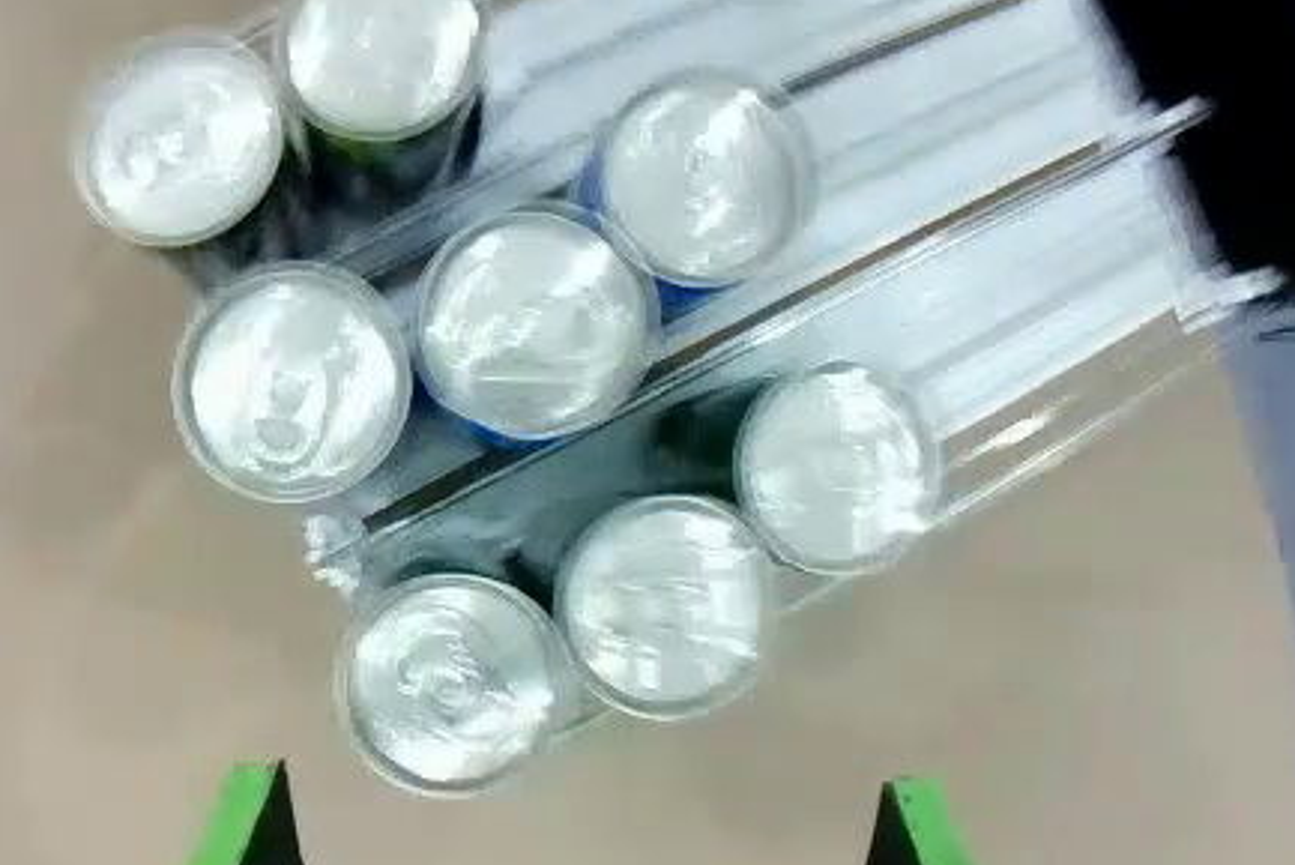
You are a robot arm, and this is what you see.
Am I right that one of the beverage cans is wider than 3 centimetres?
yes
